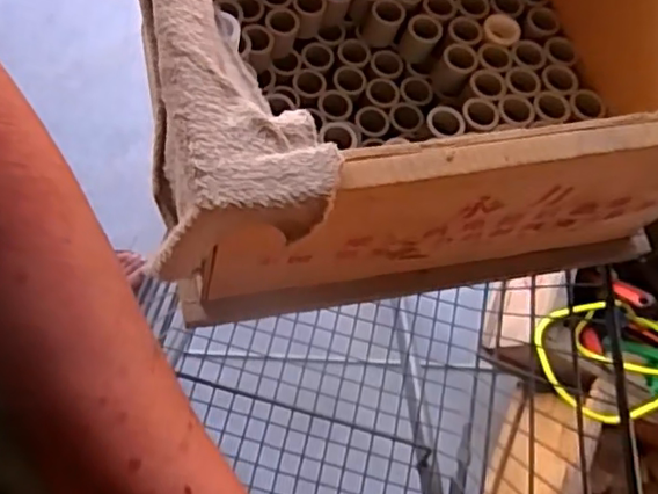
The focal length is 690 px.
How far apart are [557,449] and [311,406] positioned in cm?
59.4

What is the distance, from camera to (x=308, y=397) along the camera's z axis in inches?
36.47

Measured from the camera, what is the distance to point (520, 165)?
14.97 inches

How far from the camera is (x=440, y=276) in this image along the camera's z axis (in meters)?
0.616

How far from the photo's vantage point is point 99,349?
0.769 ft

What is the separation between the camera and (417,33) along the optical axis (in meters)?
0.638

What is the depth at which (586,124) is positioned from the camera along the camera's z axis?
0.395m

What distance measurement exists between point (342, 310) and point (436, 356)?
5.32 inches

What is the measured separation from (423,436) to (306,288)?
17.38 inches

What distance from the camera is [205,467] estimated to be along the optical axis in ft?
0.782

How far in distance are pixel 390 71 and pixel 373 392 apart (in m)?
0.446

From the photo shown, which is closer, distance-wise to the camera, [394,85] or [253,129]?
[253,129]

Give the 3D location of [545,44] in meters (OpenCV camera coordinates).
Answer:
(0.197, -0.192, 0.659)

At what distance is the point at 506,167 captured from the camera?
0.376 metres

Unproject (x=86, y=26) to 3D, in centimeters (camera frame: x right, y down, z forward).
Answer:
(-56.2, -51.1, 147.0)

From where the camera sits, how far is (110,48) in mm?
1490

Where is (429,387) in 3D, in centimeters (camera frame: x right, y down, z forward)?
(12.1, 17.4, 96.0)

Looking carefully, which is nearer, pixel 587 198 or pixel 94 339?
pixel 94 339

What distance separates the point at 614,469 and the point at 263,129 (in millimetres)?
1042

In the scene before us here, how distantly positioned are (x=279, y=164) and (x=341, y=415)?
0.645 m

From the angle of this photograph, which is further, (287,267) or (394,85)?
(394,85)

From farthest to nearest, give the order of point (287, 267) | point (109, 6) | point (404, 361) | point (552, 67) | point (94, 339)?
1. point (109, 6)
2. point (404, 361)
3. point (552, 67)
4. point (287, 267)
5. point (94, 339)

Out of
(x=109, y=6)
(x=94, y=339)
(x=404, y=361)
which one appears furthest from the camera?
(x=109, y=6)
